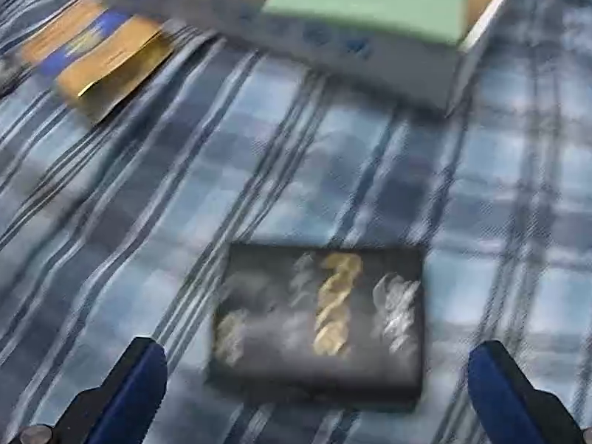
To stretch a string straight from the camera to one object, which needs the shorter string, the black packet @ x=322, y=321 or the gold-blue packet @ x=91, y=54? the black packet
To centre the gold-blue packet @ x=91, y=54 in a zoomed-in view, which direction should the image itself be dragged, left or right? right
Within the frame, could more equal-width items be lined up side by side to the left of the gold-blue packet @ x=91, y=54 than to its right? no
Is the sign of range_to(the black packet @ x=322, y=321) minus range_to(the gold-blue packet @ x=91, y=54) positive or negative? negative
